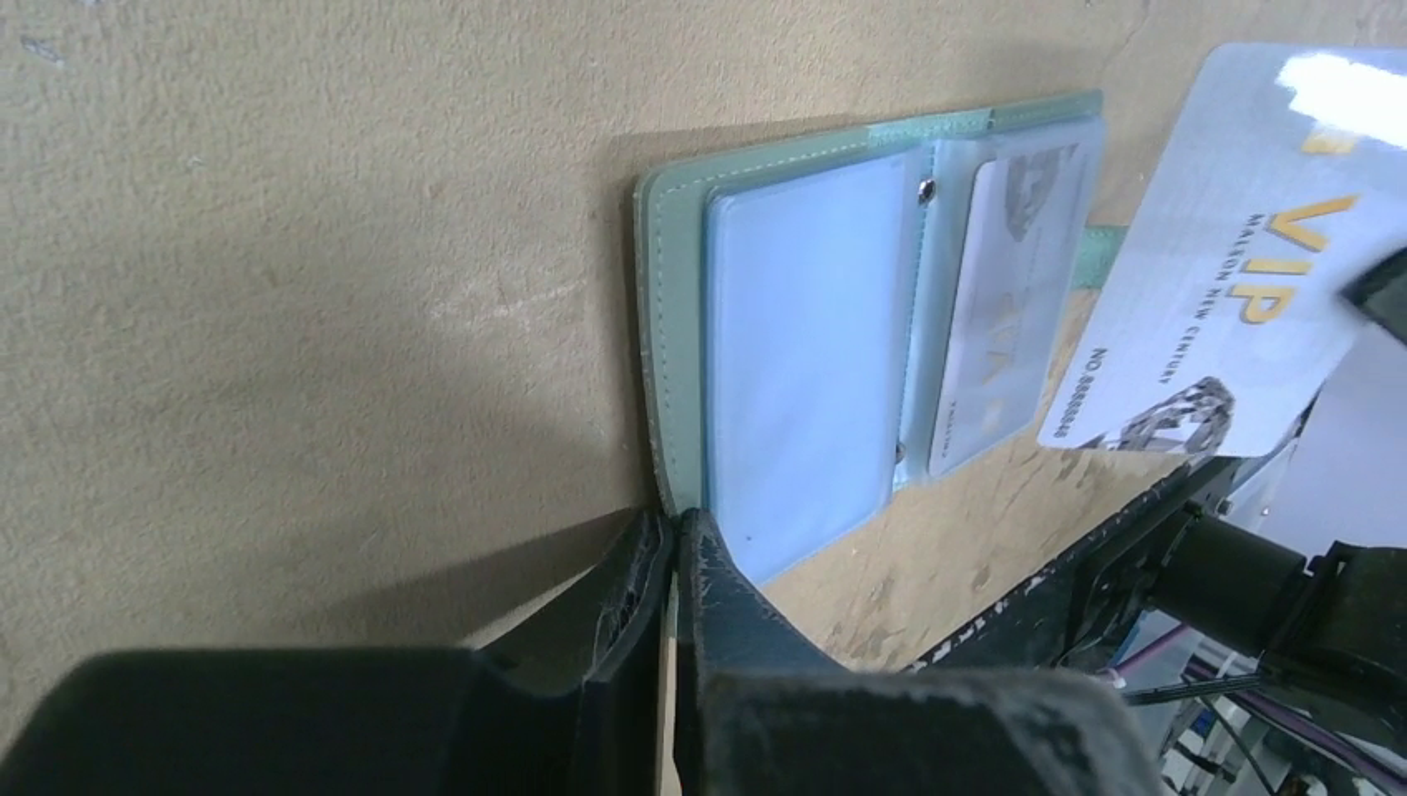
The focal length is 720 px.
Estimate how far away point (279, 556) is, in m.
0.10
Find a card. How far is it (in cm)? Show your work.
Pixel: (1223, 327)
Endpoints: (1171, 451), (1350, 50)
Apparent span = sqrt((1350 - 1171)^2 + (451 - 50)^2) = 439 px
Physical span: about 8.4 cm
Distance from the camera = focal length * physical span / apparent span = 720 * 8.4 / 439 = 13.8 cm
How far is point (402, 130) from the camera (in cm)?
9.4
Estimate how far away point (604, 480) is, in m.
0.14
